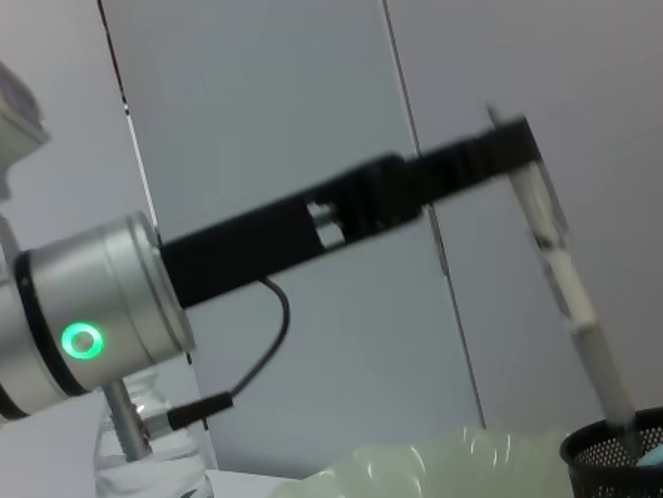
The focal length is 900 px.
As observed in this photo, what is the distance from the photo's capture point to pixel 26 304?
300mm

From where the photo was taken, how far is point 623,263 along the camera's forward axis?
52.1 centimetres

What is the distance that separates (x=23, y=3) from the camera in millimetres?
870

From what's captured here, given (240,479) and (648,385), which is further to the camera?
(240,479)

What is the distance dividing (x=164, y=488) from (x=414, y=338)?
26.1 cm

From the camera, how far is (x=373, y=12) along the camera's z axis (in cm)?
62.7

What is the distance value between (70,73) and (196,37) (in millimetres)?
167

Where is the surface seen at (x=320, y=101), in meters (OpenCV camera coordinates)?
(-0.009, -0.112, 0.690)

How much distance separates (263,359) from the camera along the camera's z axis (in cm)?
81.7

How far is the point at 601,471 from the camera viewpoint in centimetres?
34.3

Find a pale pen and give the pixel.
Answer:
(568, 280)

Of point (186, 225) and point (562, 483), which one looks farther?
point (186, 225)

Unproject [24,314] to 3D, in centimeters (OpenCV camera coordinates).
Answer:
(-10.3, 2.2, 29.9)

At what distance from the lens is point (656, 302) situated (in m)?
0.511

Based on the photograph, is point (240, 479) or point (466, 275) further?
point (240, 479)

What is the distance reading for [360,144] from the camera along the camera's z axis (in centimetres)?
66.6

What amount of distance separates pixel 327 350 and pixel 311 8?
276 millimetres

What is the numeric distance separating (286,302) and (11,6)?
396 mm
